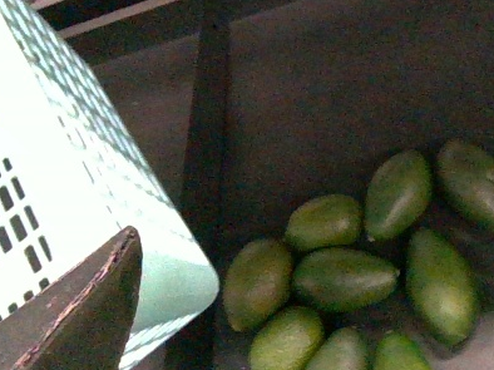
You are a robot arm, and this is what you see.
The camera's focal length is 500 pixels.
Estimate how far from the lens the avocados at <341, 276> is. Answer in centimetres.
45.0
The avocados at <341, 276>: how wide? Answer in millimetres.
56
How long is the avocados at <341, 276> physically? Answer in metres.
0.096
